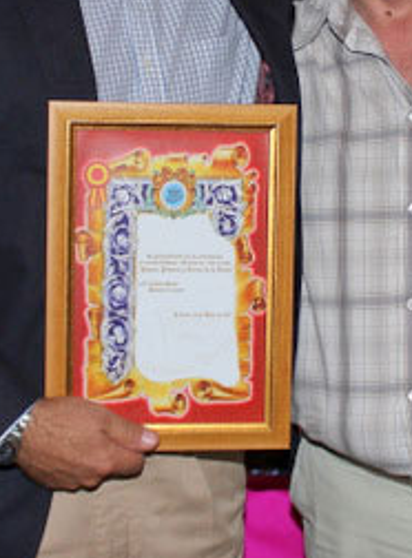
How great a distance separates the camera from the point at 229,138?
1.39 m

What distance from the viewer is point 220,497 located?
1.61 meters

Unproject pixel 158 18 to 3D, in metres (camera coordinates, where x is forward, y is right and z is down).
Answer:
(1.54, -0.06, -0.33)

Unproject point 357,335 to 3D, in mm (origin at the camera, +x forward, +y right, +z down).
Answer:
(1551, 191, 71)

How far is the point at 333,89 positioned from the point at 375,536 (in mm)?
578

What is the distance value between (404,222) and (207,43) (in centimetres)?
34

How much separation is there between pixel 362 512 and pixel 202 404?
0.30 meters

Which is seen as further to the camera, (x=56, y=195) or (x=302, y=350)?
(x=302, y=350)

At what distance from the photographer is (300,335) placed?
1619mm

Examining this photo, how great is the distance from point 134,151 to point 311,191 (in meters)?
0.31

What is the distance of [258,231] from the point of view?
1423 millimetres

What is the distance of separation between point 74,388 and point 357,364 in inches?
14.4

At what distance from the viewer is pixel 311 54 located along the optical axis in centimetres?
165

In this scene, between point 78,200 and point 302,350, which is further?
point 302,350

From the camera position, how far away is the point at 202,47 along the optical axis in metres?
1.55

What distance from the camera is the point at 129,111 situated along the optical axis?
135cm

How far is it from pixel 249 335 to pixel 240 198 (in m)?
0.16

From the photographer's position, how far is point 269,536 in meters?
1.90

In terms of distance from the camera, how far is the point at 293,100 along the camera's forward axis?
1549 millimetres

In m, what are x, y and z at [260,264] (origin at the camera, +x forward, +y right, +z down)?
(1.43, 0.06, -0.02)
